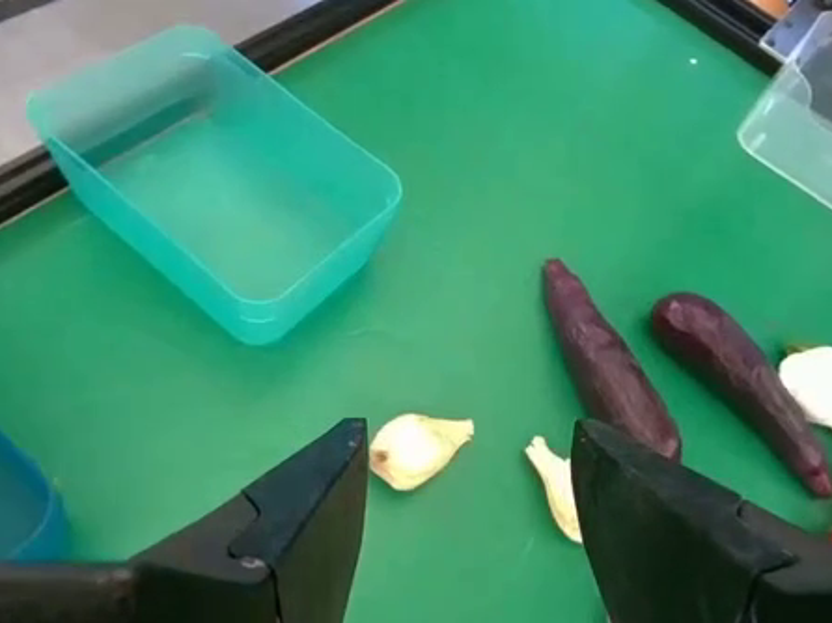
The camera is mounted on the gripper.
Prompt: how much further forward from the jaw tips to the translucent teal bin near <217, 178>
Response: approx. 0.314m

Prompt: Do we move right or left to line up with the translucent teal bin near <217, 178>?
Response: left

